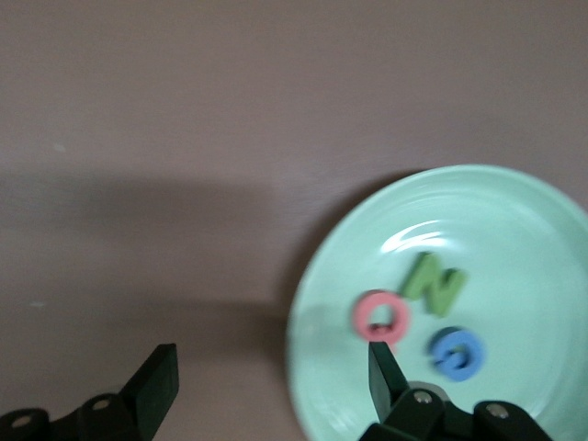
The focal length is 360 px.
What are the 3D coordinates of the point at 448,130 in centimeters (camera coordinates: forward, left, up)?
(21.6, -9.3, 5.6)

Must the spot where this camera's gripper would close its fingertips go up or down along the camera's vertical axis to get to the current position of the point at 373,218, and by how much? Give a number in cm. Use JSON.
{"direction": "up", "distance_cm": 6.2}

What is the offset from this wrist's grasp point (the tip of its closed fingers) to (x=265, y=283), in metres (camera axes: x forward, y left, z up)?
(0.043, 0.007, 0.024)

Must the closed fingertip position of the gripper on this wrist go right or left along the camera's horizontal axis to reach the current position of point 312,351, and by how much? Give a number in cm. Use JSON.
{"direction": "right", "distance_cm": 2.0}

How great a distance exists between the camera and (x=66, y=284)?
19.6 cm

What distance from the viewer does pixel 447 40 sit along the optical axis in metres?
0.214

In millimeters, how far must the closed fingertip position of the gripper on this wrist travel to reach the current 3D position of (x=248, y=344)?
48

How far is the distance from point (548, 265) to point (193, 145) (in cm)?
22.4

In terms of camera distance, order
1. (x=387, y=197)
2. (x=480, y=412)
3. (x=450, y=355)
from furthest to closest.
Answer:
(x=450, y=355)
(x=387, y=197)
(x=480, y=412)

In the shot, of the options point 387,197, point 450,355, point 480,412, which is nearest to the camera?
point 480,412

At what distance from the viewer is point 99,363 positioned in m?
0.199

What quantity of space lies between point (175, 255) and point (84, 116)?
0.091 meters

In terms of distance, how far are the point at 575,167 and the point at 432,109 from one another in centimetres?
10.3

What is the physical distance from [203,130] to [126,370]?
0.470 ft

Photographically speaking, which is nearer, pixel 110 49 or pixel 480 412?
pixel 480 412

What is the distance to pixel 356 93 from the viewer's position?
0.687 feet

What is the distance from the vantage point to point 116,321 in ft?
0.653

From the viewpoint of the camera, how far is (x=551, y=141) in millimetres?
224

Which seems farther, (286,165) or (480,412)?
(286,165)

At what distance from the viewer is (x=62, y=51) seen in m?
0.191

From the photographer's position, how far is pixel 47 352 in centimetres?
19.6

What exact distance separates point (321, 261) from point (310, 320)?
0.034 metres

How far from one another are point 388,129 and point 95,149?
168 mm

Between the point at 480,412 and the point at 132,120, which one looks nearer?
the point at 480,412

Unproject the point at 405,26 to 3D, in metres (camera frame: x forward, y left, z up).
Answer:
(0.211, -0.066, 0.117)

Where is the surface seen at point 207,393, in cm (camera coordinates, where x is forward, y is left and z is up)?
(20.6, 5.2, -10.0)

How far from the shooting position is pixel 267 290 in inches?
8.16
